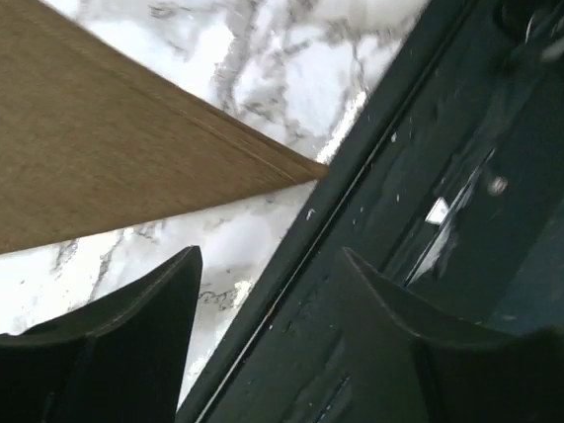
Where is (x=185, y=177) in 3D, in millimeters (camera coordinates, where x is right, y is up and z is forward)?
(-53, 19, 213)

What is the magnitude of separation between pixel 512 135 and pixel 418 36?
0.286ft

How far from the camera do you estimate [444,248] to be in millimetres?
243

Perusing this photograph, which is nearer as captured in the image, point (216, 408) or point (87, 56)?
point (87, 56)

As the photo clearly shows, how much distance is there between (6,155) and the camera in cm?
20.2

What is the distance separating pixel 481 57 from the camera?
238 millimetres

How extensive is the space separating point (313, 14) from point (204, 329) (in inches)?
7.63

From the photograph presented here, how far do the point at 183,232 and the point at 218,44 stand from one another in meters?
0.107

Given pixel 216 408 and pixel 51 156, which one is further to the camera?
pixel 216 408

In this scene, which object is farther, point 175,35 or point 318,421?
point 318,421

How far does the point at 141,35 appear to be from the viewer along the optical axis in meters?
0.209

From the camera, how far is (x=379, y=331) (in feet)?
0.276

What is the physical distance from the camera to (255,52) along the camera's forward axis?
8.61 inches

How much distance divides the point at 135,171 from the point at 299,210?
95 mm

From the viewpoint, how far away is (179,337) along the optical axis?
0.119 meters

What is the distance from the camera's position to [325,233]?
0.765 feet

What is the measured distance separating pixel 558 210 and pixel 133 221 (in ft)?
0.876

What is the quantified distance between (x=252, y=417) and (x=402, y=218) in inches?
6.00

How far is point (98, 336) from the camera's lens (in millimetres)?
69

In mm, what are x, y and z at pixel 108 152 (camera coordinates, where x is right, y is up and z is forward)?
(-94, 32, 209)

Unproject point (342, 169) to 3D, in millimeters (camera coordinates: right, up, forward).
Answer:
(36, 25, 232)
